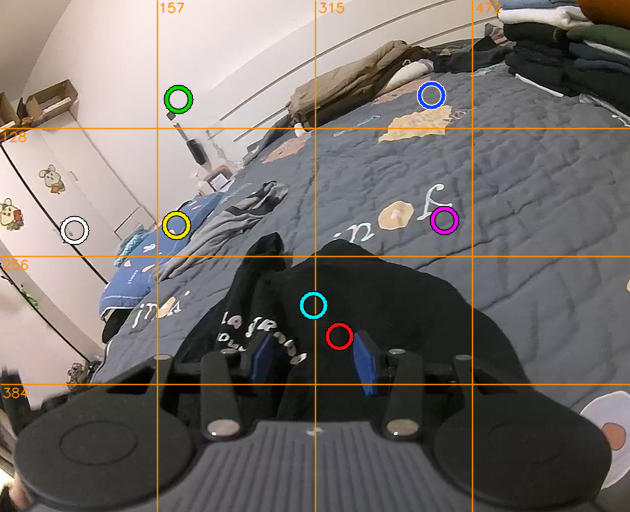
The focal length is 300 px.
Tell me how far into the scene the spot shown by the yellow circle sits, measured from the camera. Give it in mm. Approximately 1171 mm.
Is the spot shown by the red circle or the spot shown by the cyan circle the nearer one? It's the spot shown by the red circle.
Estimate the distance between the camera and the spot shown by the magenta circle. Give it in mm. It's 368 mm away.
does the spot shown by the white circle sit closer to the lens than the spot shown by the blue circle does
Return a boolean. false
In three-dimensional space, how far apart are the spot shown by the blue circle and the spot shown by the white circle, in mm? I'd say 2222 mm.
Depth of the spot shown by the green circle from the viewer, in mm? Somewhere near 1691 mm.
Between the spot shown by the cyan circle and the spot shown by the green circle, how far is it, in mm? ~1958 mm
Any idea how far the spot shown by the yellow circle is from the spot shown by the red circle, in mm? The distance is about 1079 mm.
